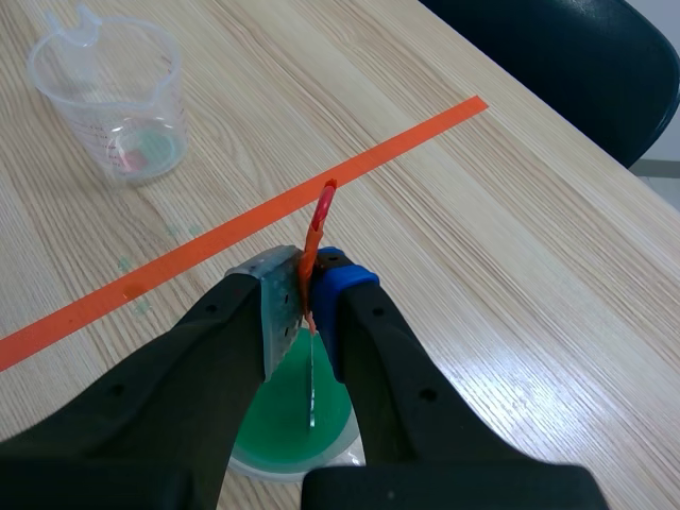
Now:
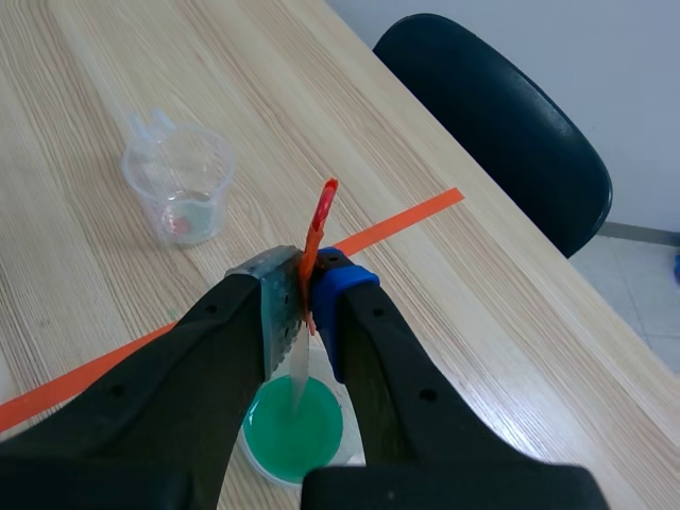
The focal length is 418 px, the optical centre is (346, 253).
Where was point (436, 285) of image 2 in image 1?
[463, 209]
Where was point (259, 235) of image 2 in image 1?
[234, 165]
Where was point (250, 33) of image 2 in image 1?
out of view
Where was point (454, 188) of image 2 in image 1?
[475, 96]
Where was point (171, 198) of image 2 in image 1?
[118, 128]
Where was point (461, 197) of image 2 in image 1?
[485, 105]
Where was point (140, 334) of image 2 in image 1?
[83, 293]
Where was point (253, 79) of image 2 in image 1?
out of view
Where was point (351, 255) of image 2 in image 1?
[352, 181]
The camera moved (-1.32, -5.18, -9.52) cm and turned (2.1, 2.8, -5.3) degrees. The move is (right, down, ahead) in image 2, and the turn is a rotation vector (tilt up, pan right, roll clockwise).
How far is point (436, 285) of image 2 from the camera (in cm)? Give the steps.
Match in image 1: (463, 209)
Lens distortion: small
Corrected for the turn = (463, 209) rotated by (-2.1, -2.8, 5.3) degrees = (444, 235)
Shift in y = 235 - 285 = -50 px
Pixels from centre = 235 - 253 = -18 px
Depth = (focal length * move down - pixels from centre * move ahead) / shift = (418 * (-5.18) - (-18) * (-9.52)) / (-50) = (-2165.24 - 171.36) / (-50) = -2336.6 / (-50) = 46.7 cm
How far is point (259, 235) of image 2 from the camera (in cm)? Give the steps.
Match in image 1: (234, 165)
Lens distortion: small
Corrected for the turn = (234, 165) rotated by (-2.1, -2.8, 5.3) degrees = (221, 169)
Shift in y = 169 - 235 = -66 px
Pixels from centre = 169 - 253 = -84 px
Depth = (focal length * move down - pixels from centre * move ahead) / shift = (418 * (-5.18) - (-84) * (-9.52)) / (-66) = (-2165.24 - 799.68) / (-66) = -2964.92 / (-66) = 44.9 cm
